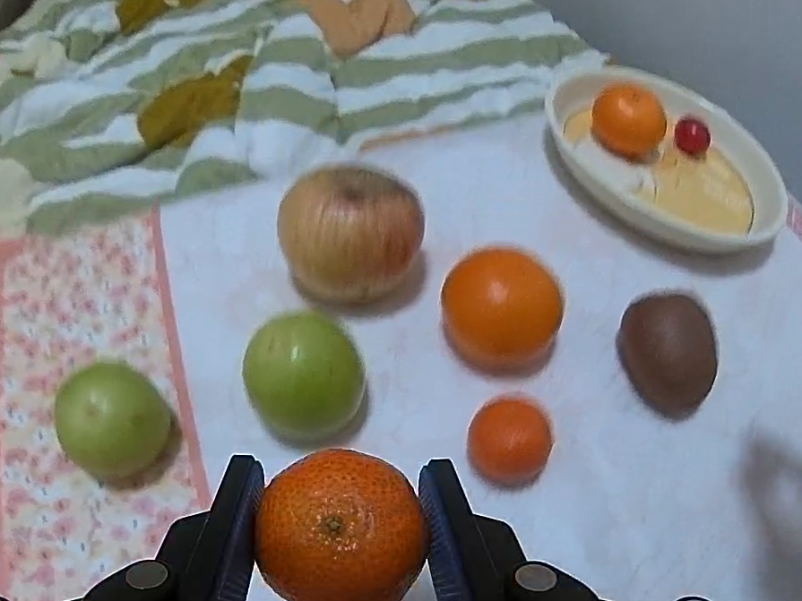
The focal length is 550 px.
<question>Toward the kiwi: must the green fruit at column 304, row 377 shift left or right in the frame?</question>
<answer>right</answer>
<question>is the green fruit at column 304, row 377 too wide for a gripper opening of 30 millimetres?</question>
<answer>yes</answer>
